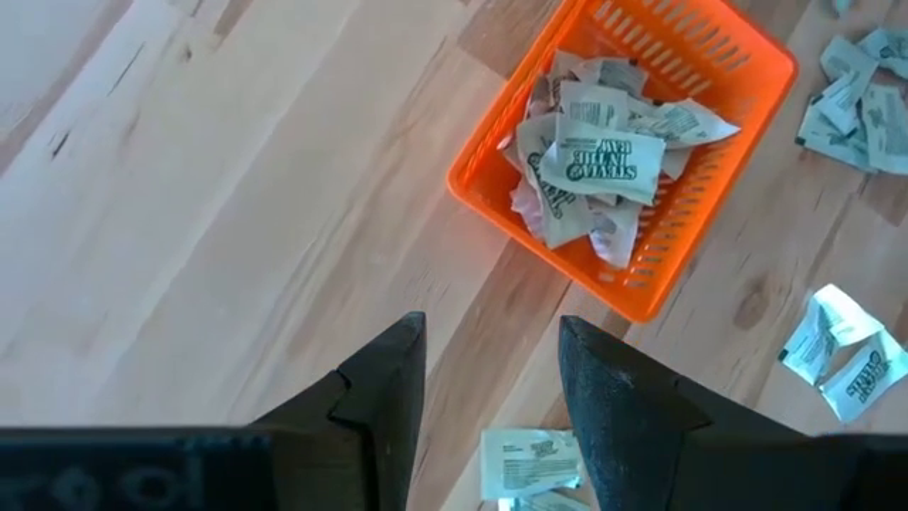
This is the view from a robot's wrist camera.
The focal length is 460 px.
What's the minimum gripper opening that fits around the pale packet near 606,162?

0.030 metres

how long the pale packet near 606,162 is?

0.051 metres

